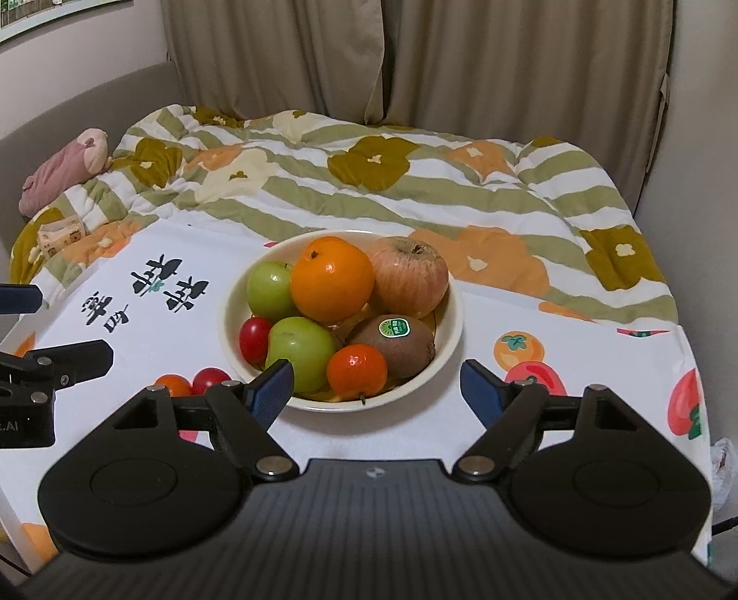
Am I right that the spot at column 96, row 177 is closer to the camera than the spot at column 217, row 79, or not? Return a boolean.
True
Compute the depth of the spot at column 257, row 304 in camera coordinates.
Around 26.7 centimetres
The spot at column 145, row 250 — depth?
Around 38.9 centimetres
Which of these is closer to the viewer: the spot at column 615, row 287 or the spot at column 318, row 229?
The spot at column 615, row 287
Work out how far the spot at column 353, row 376 is from the spot at column 96, row 177.
Around 118.7 centimetres
So how far away from us is the spot at column 353, row 376 in this picture?
Around 20.5 centimetres
How far do you reckon the spot at column 257, row 304 is from the spot at column 217, row 79?
Around 158.6 centimetres
